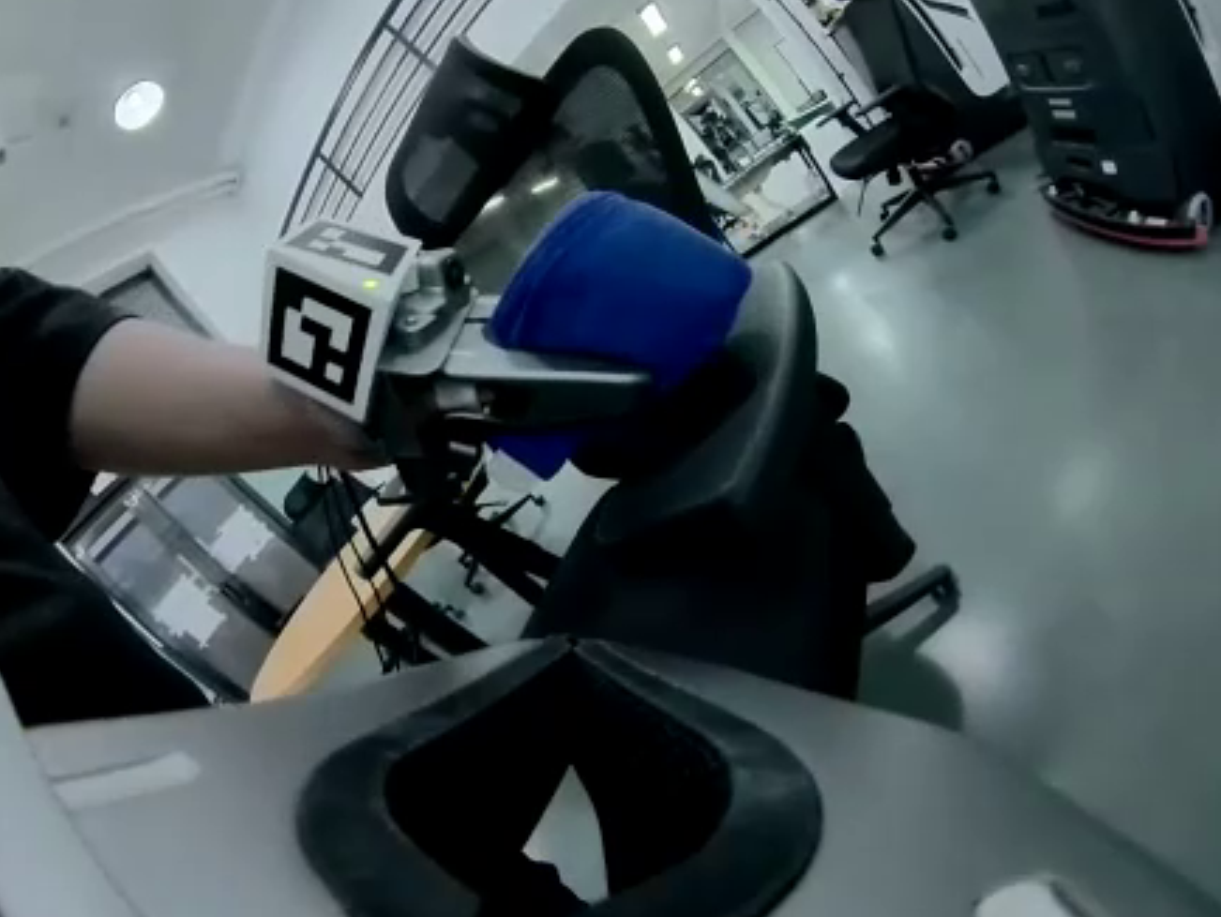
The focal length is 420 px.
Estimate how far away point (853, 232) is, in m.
2.046
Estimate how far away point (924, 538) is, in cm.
79.5
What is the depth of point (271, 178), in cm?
390.2
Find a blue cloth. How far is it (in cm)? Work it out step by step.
Pixel: (623, 285)
Opposite edges: (531, 256), (725, 339)
Size in the image = √((725 − 531)² + (339 − 256)²) = 211 px
True size ≈ 9.9 cm
Depth = focal length × true size ÷ size in the image = 420 × 9.9 ÷ 211 = 19.7 cm
